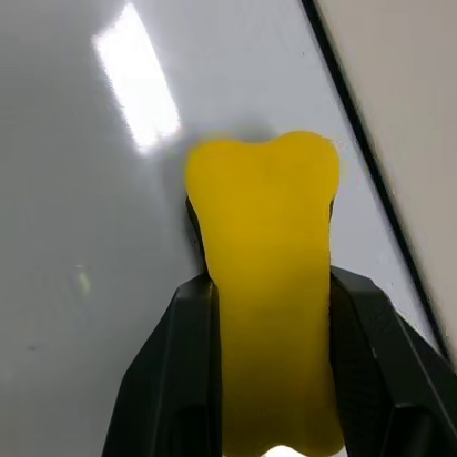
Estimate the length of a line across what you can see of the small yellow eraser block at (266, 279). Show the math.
Actual size ≈ 6.1 cm
Edge pixels: (261, 143), (274, 445)
Size in pixels = sqrt((274 - 261)^2 + (445 - 143)^2) = 302 px
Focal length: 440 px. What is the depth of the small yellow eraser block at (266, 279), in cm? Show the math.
Depth = focal length * actual size / size in pixels = 440 * 6.1 / 302 = 8.9 cm
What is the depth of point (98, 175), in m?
0.111
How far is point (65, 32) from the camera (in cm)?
10.9
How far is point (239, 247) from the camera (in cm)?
8.7
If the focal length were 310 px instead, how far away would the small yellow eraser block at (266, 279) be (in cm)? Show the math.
Depth = focal length * actual size / size in pixels = 310 * 6.1 / 302 = 6.3 cm
